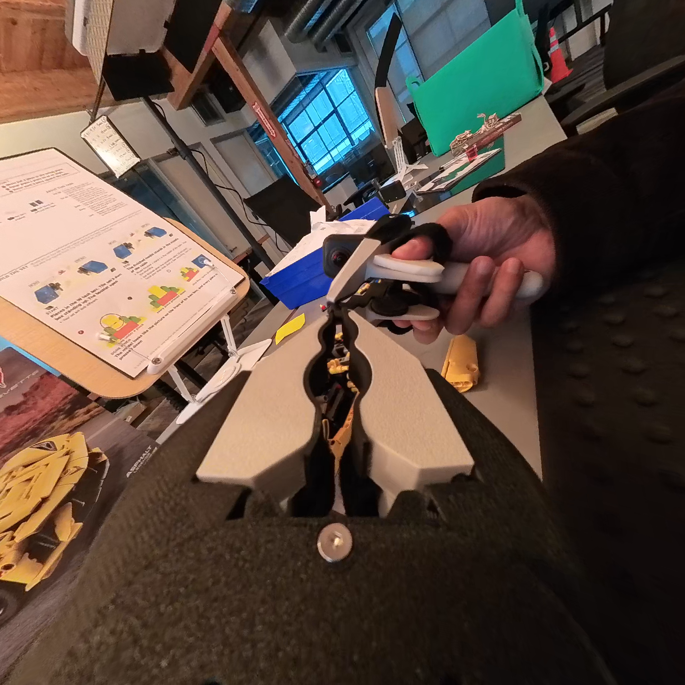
[INFO] closest between the spot at pixel column 508, row 103 and the spot at pixel column 684, row 311: The spot at pixel column 684, row 311
[INFO] the spot at pixel column 498, row 101 vs the spot at pixel column 65, row 412 closest: The spot at pixel column 65, row 412
[INFO] farther from viewpoint the spot at pixel column 232, row 85 vs the spot at pixel column 657, row 286: The spot at pixel column 232, row 85
[INFO] distance from the spot at pixel column 508, row 103 to the spot at pixel column 232, row 85: 217.0 in
[INFO] the spot at pixel column 31, row 472 distance to camera: 13.8 in
